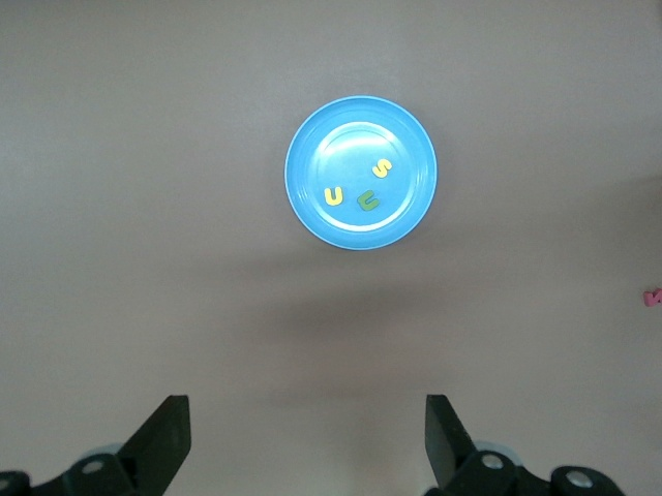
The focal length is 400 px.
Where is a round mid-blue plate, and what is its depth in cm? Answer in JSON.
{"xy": [359, 162], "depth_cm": 53.4}
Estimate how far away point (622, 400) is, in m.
0.61
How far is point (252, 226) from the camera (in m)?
0.56
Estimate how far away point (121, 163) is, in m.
0.54
